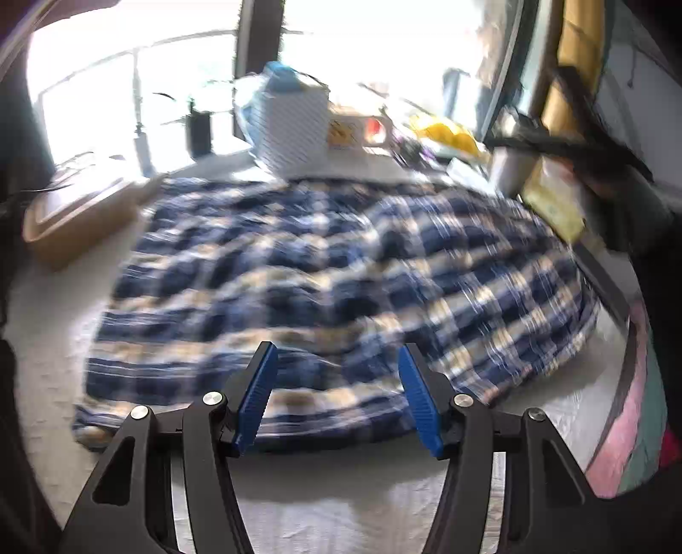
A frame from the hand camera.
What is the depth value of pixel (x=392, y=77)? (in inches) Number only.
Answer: 63
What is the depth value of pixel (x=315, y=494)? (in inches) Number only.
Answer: 4
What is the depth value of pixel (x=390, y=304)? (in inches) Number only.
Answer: 7
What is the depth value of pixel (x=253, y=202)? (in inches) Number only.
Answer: 10
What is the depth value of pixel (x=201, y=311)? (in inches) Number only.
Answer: 6
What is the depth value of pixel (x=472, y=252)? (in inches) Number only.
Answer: 8
